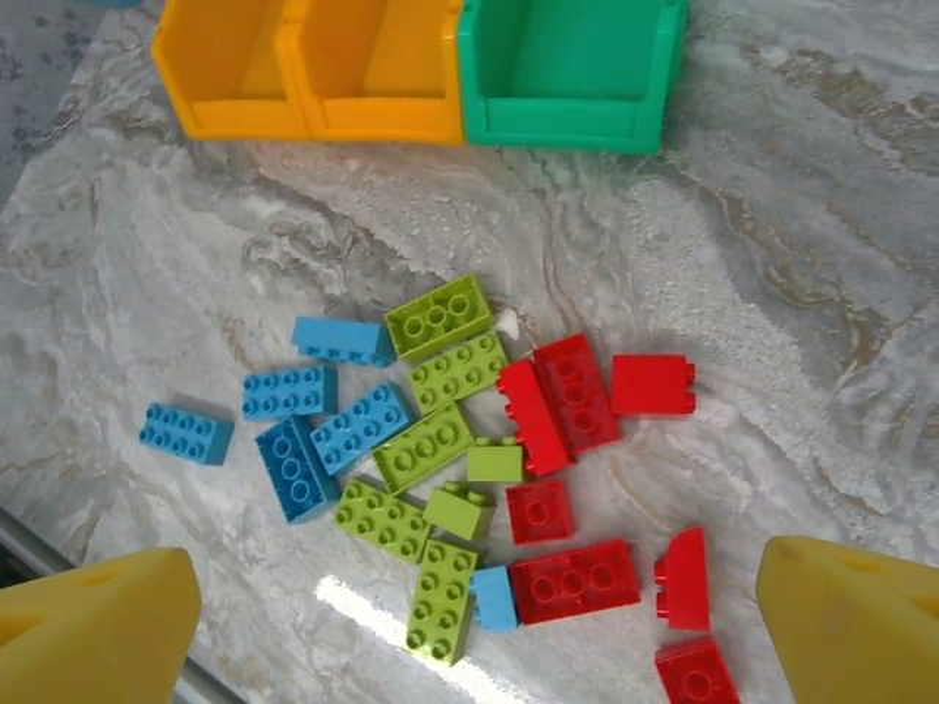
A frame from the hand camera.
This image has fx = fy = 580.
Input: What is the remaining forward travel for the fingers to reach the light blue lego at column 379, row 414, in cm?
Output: Close to 24.1 centimetres.
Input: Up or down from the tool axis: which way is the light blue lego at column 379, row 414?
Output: It's down.
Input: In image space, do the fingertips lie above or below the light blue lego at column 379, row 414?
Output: In the image, the fingertips are below the light blue lego at column 379, row 414.
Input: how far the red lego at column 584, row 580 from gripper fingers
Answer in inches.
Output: About 9.1 inches from the red lego at column 584, row 580.
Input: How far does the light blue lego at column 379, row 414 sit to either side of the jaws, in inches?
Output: 2.3 inches left, approximately.
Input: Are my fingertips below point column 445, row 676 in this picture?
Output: No.
